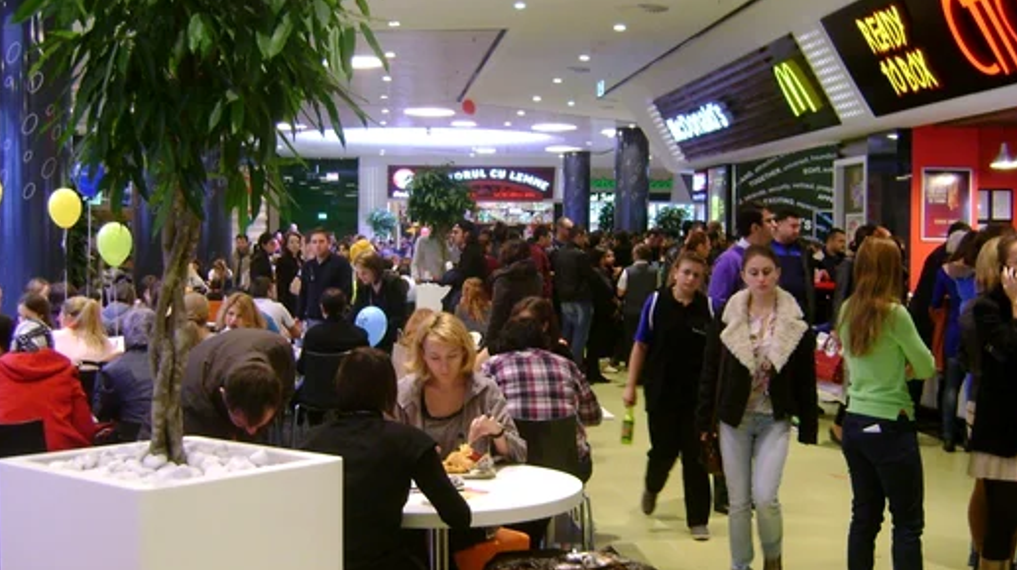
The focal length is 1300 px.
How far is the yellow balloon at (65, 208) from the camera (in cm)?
982.0
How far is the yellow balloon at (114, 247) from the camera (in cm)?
1021.1
